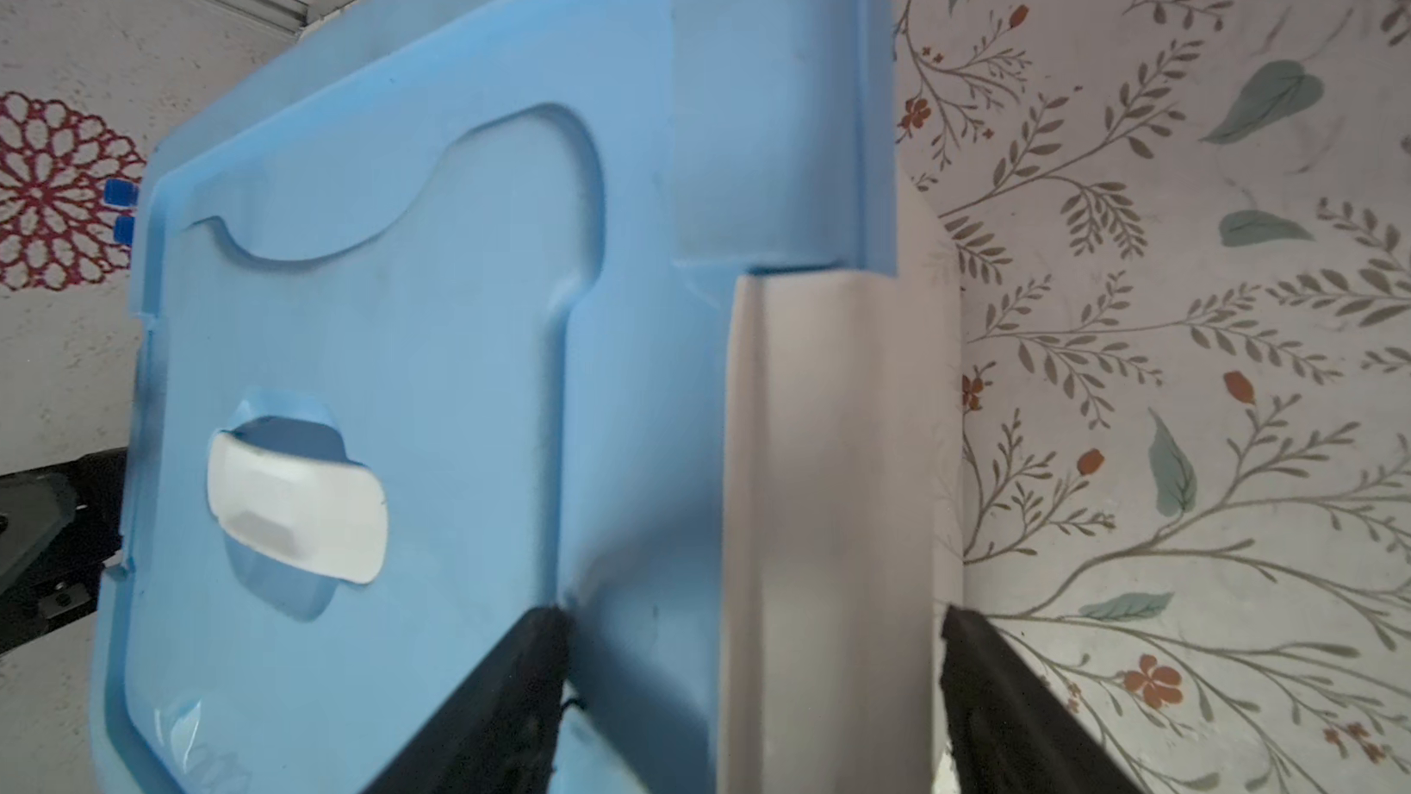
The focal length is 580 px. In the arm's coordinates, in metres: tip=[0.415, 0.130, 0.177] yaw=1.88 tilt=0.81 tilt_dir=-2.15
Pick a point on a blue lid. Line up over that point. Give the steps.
Blue lid: at (451, 228)
Spot straight below the gripper: (746, 643)
Error right in the picture ≈ -0.062 m
Error up in the picture ≈ 0.070 m
Picture right, in the arm's axes = (cos(yaw), sin(yaw)) = (cos(1.88), sin(1.88)) = (-0.304, 0.953)
Picture up, in the arm's axes = (-sin(yaw), cos(yaw)) = (-0.953, -0.304)
Move = error right × picture right + error up × picture up = -0.062 × (-0.304, 0.953) + 0.070 × (-0.953, -0.304) = (-0.048, -0.080) m
Goal = tip + move = (0.415, 0.130) + (-0.048, -0.080) = (0.367, 0.050) m
Length of the move = √((-0.048)² + (-0.080)²) = 0.093 m
Lined up to begin with (within 0.02 m)? 0.093 ≥ 0.02, so no
